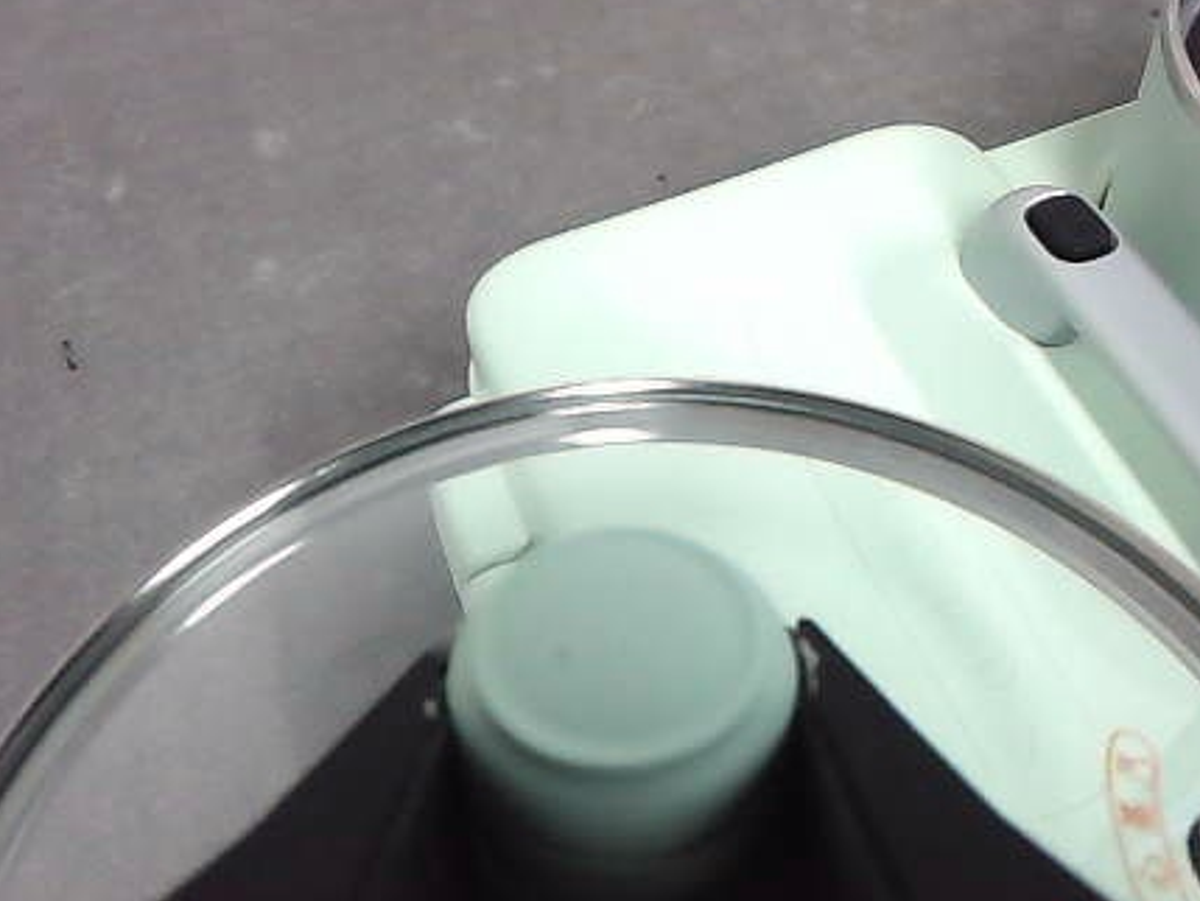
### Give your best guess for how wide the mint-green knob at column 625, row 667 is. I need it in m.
~0.028 metres.

